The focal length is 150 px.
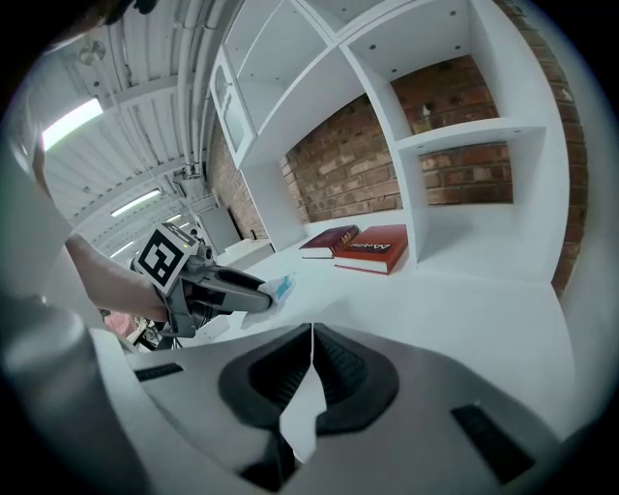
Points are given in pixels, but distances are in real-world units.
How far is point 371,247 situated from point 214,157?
9.476 ft

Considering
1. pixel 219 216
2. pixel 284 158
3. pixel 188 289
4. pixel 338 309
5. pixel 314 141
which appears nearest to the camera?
pixel 188 289

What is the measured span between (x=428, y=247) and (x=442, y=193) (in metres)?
0.246

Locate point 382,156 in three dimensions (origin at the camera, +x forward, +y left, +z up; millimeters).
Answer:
(464, -263, 364)

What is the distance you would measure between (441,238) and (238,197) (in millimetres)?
2172

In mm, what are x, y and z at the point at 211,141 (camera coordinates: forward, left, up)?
(1771, 1666, 1818)

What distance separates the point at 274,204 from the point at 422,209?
2.357 ft

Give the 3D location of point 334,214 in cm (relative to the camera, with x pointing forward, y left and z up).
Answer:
(79.0, -11.8, 21.2)

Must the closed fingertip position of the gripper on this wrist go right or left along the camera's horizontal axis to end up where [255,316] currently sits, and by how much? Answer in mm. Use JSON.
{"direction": "left", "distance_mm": 74}

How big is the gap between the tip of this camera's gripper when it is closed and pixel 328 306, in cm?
19.4

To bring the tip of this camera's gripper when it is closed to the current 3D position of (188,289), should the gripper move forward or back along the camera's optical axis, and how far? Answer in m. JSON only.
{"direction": "forward", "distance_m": 0.041}

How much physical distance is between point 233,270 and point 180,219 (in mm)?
4754

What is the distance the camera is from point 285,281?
0.220m

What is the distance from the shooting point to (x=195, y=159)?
6.644 feet

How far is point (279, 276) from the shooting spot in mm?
506

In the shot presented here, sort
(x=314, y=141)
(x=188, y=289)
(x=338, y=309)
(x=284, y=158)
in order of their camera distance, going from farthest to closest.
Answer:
1. (x=284, y=158)
2. (x=314, y=141)
3. (x=338, y=309)
4. (x=188, y=289)

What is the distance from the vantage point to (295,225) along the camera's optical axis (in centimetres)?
89.9

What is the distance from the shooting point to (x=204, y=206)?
2.731 metres

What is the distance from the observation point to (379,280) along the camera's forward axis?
0.993 feet

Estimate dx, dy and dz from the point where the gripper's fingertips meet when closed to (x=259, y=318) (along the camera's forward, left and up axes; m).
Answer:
(0.081, 0.067, -0.039)

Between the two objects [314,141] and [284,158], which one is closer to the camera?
[314,141]

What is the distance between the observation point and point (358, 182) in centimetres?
59.3

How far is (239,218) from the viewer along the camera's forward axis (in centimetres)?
226.3

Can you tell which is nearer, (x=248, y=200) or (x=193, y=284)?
(x=193, y=284)

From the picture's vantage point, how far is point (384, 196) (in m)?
0.542

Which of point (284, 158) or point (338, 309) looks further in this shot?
point (284, 158)

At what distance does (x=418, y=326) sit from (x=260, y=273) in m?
0.580
